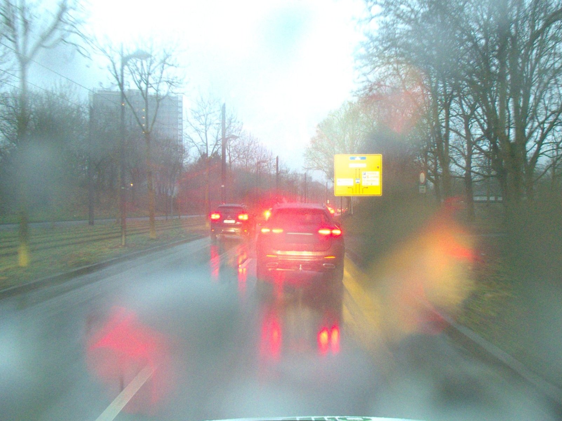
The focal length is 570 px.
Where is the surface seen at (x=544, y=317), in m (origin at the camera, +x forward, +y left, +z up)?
(7.15, -3.36, -1.31)

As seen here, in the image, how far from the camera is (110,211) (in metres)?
72.5

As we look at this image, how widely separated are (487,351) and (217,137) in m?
30.6

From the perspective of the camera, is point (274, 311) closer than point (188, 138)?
Yes

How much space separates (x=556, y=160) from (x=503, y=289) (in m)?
34.2

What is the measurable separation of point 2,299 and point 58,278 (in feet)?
6.80

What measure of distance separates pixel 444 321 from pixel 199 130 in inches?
1132

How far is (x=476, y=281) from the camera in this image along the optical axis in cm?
1040

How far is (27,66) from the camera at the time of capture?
12.4 metres

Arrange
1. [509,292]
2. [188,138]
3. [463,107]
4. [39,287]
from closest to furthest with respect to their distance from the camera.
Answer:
[509,292] → [39,287] → [188,138] → [463,107]

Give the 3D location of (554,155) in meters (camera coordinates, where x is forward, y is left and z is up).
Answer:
(44.04, -21.57, 4.15)

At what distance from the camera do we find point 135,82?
22.3 metres

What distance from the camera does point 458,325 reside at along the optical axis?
6.96 metres

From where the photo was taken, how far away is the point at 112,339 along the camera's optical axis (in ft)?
21.6

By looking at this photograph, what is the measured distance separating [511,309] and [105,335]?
535 cm

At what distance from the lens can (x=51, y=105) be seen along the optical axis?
116 ft

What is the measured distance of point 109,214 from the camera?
69684 mm

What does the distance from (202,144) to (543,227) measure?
68.0 ft

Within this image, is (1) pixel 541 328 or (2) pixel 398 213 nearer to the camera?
(1) pixel 541 328

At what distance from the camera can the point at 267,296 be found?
10887 mm

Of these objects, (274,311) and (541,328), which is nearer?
(541,328)

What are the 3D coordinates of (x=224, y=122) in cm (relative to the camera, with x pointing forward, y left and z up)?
(3552, 349, 526)

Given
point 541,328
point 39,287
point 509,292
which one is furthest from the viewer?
point 39,287
